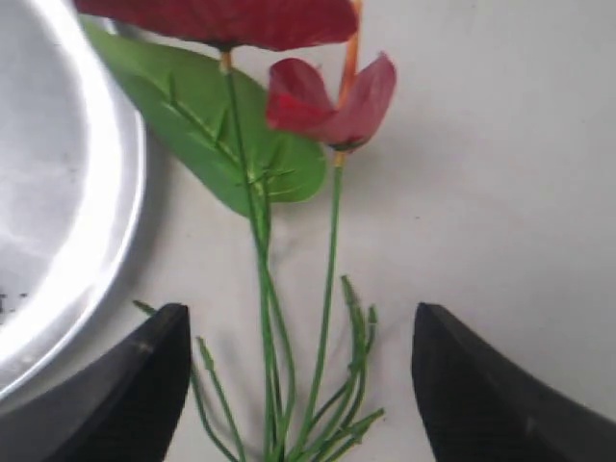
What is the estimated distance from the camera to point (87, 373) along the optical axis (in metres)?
0.082

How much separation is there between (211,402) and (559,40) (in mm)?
326

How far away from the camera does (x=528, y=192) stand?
12.99 inches

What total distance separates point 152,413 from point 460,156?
0.261 m

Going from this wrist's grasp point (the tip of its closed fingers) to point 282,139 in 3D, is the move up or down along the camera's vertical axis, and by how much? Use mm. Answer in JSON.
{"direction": "up", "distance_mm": 63}

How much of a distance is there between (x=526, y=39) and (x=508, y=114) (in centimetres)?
5.2

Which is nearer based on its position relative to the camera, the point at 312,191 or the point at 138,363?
the point at 138,363

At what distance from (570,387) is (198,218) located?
0.302 m

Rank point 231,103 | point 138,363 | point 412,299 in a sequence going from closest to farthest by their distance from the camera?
point 138,363, point 231,103, point 412,299

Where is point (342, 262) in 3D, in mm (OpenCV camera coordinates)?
(21, 30, 279)

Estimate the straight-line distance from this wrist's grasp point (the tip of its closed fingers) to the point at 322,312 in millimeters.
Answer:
159

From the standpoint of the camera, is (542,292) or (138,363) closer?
(138,363)

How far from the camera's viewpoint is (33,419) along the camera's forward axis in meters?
0.068

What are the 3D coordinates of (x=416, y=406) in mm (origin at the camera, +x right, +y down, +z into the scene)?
(70, 125, 305)

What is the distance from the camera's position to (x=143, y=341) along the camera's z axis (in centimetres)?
9.3

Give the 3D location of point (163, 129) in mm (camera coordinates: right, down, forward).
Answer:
(-61, -35, 201)

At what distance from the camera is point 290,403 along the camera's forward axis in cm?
26.4

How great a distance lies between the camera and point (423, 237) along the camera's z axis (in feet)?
0.982

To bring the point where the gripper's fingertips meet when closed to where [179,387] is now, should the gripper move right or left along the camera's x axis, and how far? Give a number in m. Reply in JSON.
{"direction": "left", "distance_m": 0.028}

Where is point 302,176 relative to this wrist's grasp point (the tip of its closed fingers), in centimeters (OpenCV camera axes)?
(-0.1, -4.8, 9.4)

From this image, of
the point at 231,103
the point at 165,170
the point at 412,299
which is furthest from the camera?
the point at 412,299

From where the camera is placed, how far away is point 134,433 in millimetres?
83

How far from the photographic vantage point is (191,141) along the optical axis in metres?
0.201

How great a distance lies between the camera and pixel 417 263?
11.77 inches

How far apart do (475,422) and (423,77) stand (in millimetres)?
244

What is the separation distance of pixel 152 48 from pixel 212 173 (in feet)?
0.200
